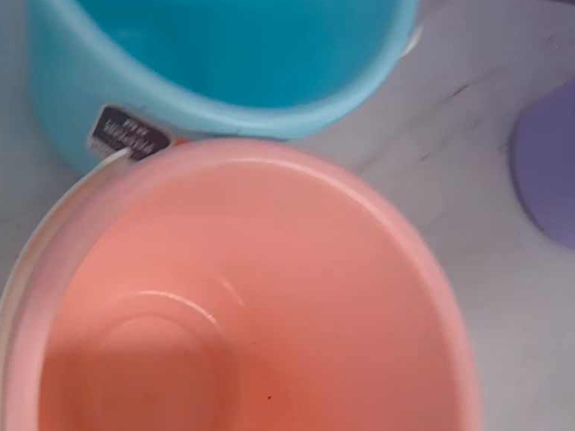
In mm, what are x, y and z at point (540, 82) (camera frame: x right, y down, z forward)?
(253, -124, 660)

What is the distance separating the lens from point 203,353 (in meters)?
0.374

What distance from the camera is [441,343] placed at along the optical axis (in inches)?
10.45

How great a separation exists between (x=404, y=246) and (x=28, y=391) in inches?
7.07

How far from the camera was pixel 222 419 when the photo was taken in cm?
36.2

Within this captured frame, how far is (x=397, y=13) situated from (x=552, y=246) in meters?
0.386

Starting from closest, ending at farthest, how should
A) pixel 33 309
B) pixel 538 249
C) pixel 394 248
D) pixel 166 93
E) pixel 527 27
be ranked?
pixel 33 309 < pixel 166 93 < pixel 394 248 < pixel 538 249 < pixel 527 27

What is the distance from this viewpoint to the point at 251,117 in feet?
0.758

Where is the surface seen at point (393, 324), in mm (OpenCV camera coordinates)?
(51, 54, 280)

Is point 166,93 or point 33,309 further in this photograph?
point 166,93

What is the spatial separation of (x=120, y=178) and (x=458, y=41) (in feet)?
1.628

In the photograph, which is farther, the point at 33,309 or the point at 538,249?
the point at 538,249

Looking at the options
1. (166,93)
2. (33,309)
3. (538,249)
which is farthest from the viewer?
(538,249)

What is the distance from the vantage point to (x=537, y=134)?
591mm

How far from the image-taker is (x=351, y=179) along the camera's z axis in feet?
0.824

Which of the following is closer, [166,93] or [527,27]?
[166,93]

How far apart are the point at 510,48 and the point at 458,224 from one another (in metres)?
0.208

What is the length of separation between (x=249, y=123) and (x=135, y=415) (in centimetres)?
22.1

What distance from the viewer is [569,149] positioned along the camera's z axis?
563 millimetres

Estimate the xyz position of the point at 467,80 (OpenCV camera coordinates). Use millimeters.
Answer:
(169, -121, 606)

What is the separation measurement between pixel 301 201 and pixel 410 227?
0.170ft

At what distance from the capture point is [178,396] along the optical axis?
0.358 metres

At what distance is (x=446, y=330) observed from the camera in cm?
26.5
